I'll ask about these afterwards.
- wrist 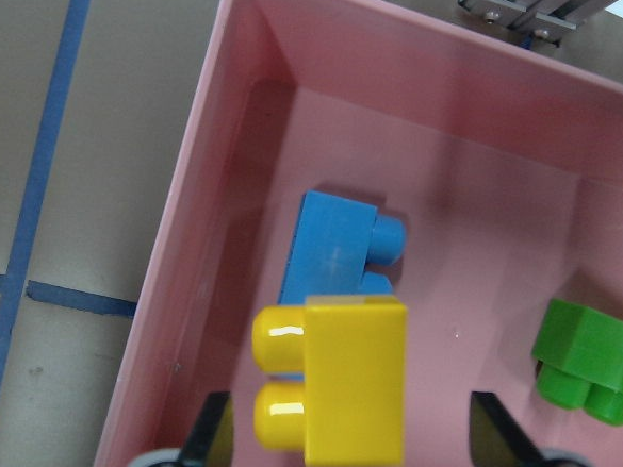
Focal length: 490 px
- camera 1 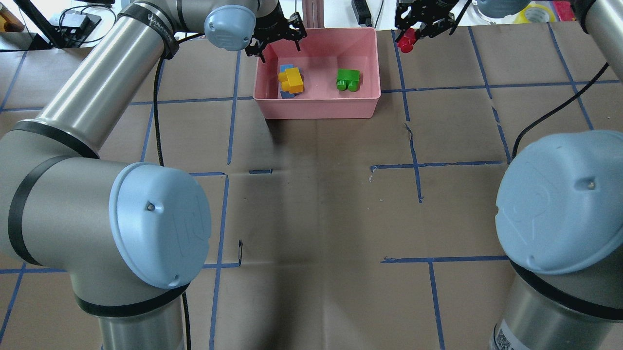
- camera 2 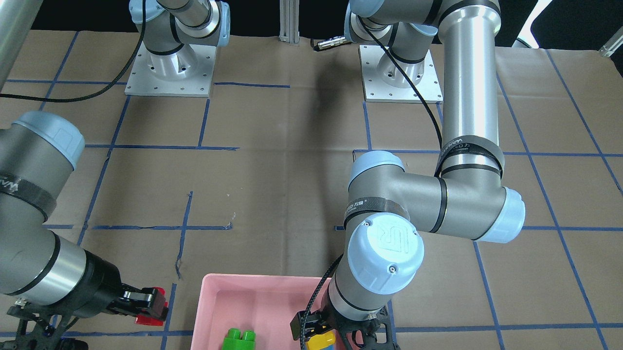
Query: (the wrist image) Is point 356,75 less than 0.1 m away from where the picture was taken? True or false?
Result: false
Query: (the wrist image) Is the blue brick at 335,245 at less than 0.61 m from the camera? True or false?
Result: true
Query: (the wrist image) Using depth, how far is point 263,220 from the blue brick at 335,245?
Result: roughly 0.051 m
